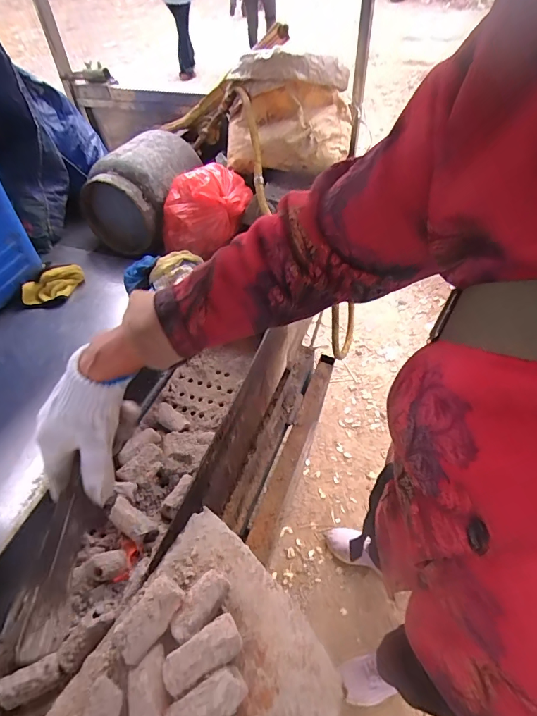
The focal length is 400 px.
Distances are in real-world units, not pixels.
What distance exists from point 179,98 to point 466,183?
1.27m

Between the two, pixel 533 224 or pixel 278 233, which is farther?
pixel 278 233

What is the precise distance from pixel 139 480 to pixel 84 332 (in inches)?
15.17

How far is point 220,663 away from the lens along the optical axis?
17.43 inches

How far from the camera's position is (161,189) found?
93.3 centimetres

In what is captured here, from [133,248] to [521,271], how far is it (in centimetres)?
97.6

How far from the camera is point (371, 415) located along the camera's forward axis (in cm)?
152.6

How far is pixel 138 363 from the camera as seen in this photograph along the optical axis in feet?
1.18

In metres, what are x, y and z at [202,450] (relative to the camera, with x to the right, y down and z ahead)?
(-0.109, 0.153, 0.664)

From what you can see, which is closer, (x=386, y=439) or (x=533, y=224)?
(x=533, y=224)

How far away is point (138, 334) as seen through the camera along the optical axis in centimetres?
34.7

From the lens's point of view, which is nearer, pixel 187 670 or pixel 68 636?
pixel 187 670

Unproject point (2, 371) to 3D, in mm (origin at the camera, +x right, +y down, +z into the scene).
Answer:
(-485, 25, 734)

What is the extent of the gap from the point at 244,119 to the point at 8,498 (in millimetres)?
937

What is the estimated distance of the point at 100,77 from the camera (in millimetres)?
1232

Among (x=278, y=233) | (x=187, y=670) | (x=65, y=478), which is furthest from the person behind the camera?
(x=187, y=670)

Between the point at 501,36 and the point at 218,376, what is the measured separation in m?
0.68

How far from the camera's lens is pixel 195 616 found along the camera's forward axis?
472 mm

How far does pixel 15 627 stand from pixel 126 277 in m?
0.64

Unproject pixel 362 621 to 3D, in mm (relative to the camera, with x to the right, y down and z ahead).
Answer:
(258, 722, 1104)

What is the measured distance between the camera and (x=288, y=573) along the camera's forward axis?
1.19 metres

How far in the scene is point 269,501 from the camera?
2.677 ft

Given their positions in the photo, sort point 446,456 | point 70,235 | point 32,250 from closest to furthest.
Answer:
point 446,456, point 32,250, point 70,235
